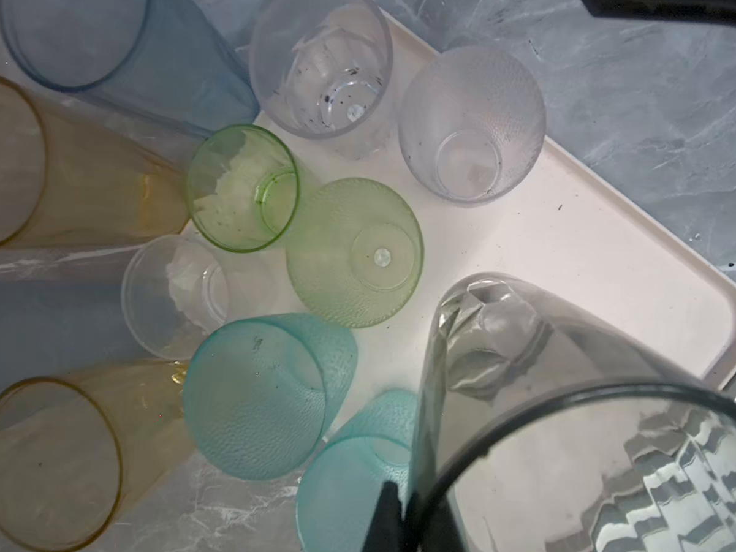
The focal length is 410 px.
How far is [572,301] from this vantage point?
0.292m

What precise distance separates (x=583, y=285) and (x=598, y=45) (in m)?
0.167

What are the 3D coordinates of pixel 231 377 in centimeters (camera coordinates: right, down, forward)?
(-7.0, 4.9, 22.7)

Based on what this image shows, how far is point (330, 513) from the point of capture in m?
0.218

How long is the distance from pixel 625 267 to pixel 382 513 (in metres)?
0.277

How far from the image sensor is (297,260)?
9.18 inches

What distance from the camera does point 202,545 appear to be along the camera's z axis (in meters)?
0.369

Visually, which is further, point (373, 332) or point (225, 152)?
point (373, 332)

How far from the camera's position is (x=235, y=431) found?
22.7 cm

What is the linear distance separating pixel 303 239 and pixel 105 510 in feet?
0.525

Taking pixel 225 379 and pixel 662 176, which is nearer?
pixel 225 379

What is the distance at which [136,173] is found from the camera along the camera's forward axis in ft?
0.931

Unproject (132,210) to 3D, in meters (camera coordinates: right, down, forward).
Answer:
(-0.149, -0.040, 0.283)

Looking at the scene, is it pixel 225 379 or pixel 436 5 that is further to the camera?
pixel 436 5

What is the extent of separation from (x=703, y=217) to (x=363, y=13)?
0.874 feet

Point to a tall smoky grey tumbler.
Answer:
(603, 484)

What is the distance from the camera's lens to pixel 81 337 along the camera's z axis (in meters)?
0.285

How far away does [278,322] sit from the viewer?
0.223 meters
